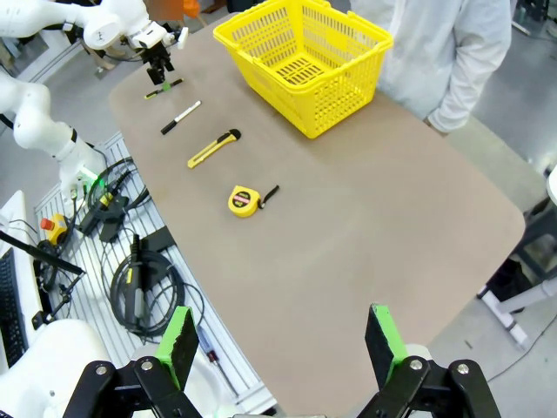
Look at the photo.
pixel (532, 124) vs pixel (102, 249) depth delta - 0.732 meters
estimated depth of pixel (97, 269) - 0.826 meters
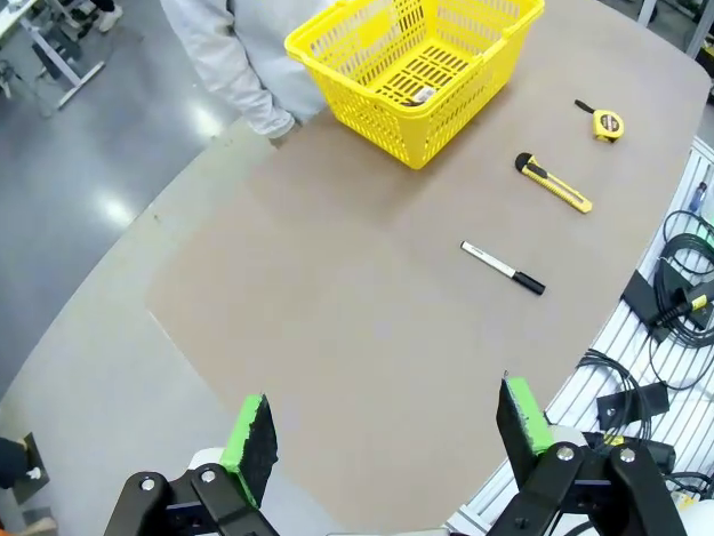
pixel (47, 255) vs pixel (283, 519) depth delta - 0.620 meters
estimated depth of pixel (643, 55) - 0.675 meters
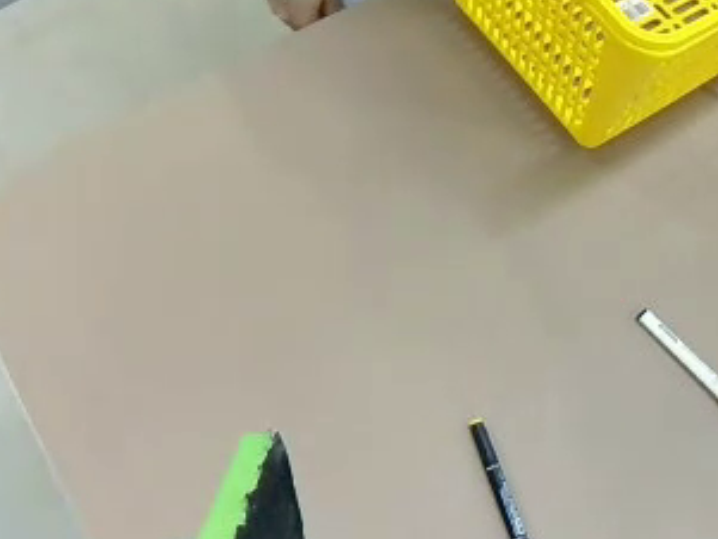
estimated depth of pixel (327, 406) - 0.586 meters
